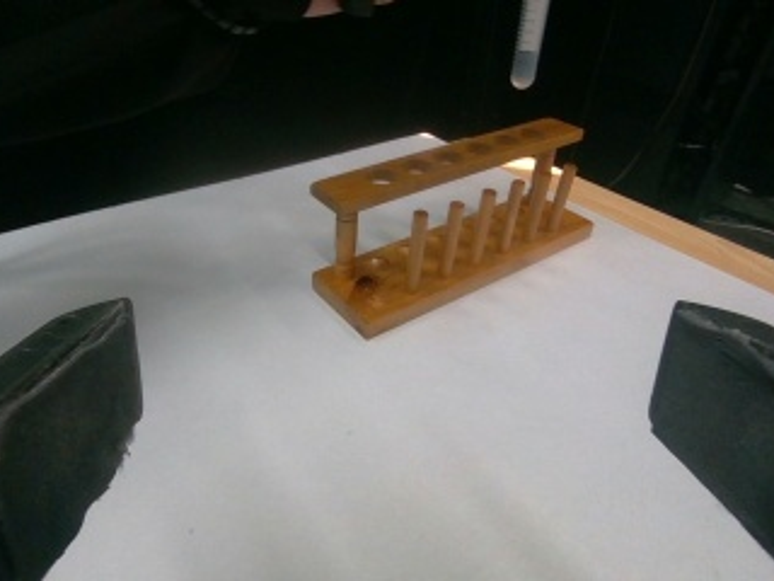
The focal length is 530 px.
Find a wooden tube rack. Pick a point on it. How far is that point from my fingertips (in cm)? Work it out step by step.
Where the fingertips would meet: pixel (381, 330), depth ≈ 11.2 cm
Wooden tube rack: pixel (393, 284), depth ≈ 36.5 cm
Ahead = object depth − fingertip depth = 36.5 − 11.2 = 25.3 cm
Right of the fingertips ≈ 2.9 cm
Down from the fingertips ≈ -1.3 cm
Distance = √(ahead² + right² + down²) = √(25.3² + 2.9² + (-1.3)²) = 25.5 cm
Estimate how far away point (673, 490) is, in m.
0.255
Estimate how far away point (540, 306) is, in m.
0.372
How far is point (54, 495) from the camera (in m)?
0.066
